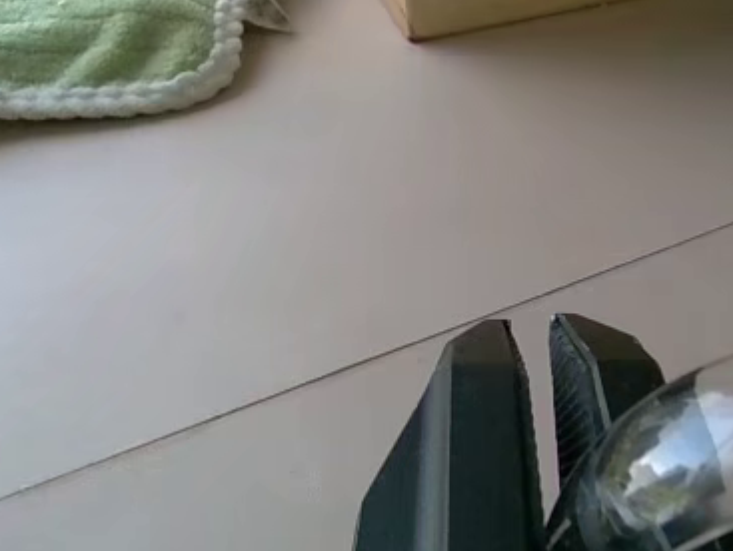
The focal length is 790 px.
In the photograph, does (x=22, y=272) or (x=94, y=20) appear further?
(x=94, y=20)

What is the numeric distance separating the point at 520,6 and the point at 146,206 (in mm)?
170

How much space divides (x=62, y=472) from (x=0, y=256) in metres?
0.091

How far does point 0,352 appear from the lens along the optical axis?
0.214 m

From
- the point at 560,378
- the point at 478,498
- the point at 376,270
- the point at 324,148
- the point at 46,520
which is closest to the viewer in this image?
the point at 478,498

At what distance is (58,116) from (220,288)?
0.128m

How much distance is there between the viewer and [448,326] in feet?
0.657

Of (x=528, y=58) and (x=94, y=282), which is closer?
(x=94, y=282)

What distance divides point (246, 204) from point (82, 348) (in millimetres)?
69

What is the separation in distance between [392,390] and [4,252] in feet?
0.439

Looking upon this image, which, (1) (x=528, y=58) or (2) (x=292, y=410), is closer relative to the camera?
(2) (x=292, y=410)

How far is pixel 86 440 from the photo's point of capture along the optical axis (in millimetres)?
188

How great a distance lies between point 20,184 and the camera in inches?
10.99

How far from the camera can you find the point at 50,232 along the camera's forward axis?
0.835 ft

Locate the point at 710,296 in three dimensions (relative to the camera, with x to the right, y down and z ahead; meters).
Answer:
(0.087, 0.005, 0.192)

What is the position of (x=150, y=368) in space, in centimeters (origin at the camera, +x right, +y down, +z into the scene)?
(-5.3, 2.3, 20.3)

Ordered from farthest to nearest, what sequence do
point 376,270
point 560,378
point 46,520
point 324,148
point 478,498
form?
point 324,148 > point 376,270 > point 46,520 > point 560,378 > point 478,498

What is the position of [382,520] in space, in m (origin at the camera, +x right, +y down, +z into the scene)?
(0.001, 0.021, 0.068)

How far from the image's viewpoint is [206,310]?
0.713 feet

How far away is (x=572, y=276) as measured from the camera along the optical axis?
206 mm

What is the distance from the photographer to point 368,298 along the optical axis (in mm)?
212

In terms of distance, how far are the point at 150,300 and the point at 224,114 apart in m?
0.102

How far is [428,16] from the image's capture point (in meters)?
0.316
